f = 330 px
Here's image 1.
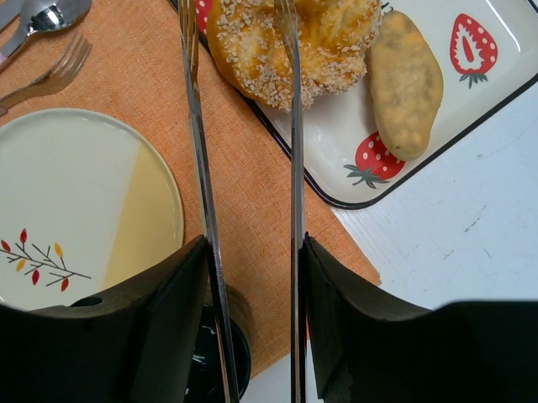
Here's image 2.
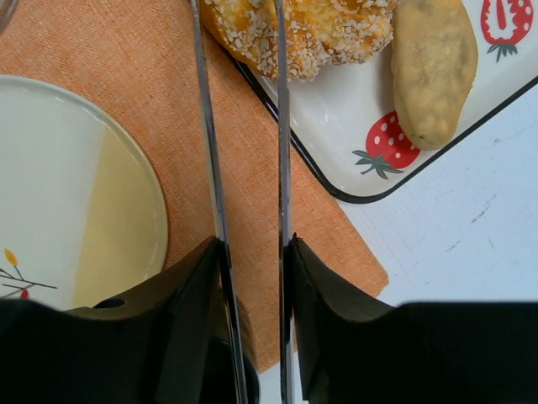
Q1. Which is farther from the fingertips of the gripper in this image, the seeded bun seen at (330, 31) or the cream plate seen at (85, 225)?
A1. the cream plate

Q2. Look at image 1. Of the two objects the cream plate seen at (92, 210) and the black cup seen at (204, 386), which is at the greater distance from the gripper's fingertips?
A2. the cream plate

